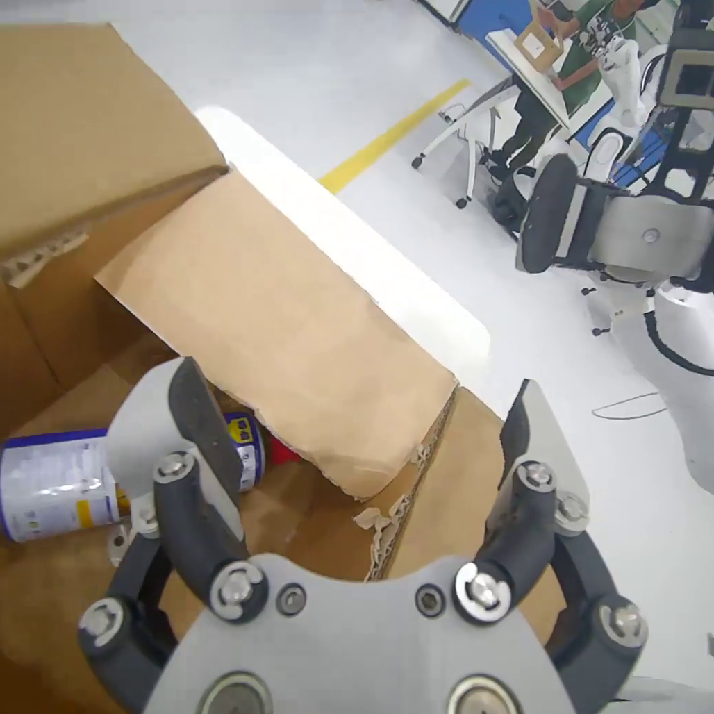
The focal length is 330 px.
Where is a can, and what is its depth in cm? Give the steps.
Location: (51, 485)
Endpoints: (44, 434), (65, 533)
Span in pixels = √((65 − 44)² + (533 − 434)²) = 101 px
True span ≈ 6.1 cm
Distance = focal length × true span / span in pixels = 330 × 6.1 / 101 = 19.9 cm
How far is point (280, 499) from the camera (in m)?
0.303
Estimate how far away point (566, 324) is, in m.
2.270
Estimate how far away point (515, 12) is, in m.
3.948
